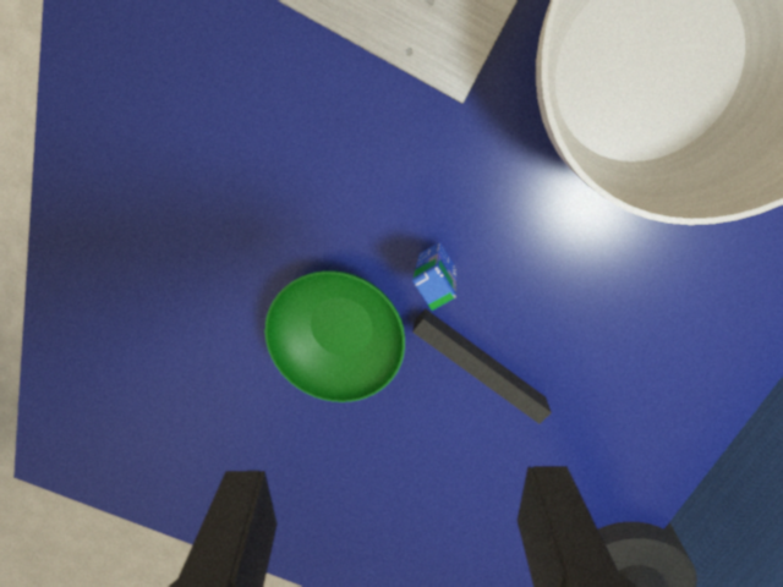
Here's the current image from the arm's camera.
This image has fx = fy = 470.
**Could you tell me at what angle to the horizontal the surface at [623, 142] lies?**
About 0 degrees.

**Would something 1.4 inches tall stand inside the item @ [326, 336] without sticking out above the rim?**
No.

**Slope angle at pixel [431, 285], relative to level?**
About 0 degrees.

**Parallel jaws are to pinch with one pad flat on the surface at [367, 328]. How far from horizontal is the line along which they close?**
About 87 degrees.

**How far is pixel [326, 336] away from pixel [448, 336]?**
About 3.7 inches.

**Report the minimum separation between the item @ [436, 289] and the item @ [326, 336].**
About 1.2 inches.

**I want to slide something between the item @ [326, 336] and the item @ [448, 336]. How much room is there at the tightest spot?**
About 0.2 inches.

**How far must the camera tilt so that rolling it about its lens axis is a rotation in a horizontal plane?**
About 21 degrees.

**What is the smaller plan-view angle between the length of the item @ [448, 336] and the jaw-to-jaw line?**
About 37 degrees.

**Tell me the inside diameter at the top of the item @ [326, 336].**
About 3.8 inches.

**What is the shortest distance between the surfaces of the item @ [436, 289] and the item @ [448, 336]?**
About 0.9 inches.

